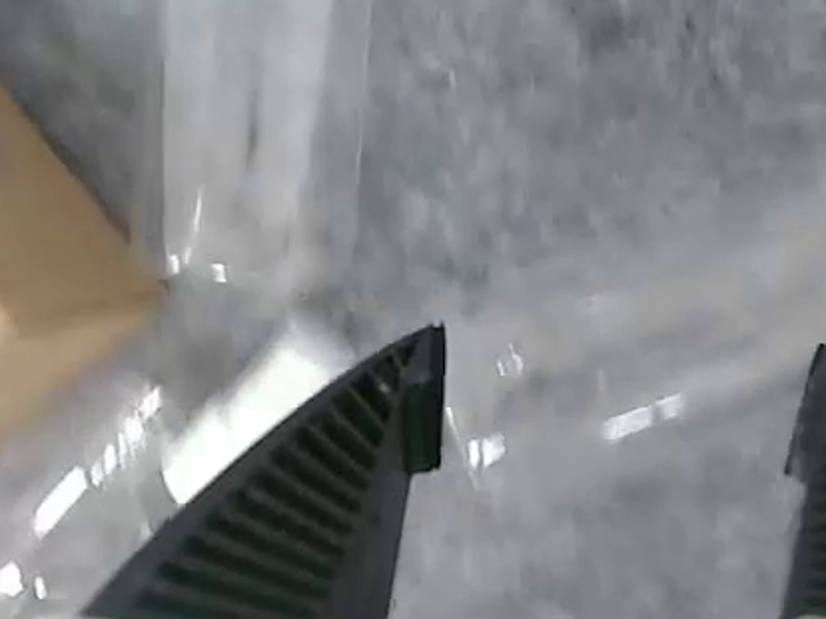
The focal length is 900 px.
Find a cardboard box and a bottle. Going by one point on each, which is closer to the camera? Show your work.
Cardboard box: pixel (12, 320), depth ≈ 15.3 cm
Bottle: pixel (252, 120), depth ≈ 20.1 cm
Depths: 15.3 < 20.1
Closer to the camera: cardboard box
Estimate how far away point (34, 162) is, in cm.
19.4
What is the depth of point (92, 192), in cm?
20.7
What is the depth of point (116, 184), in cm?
20.7
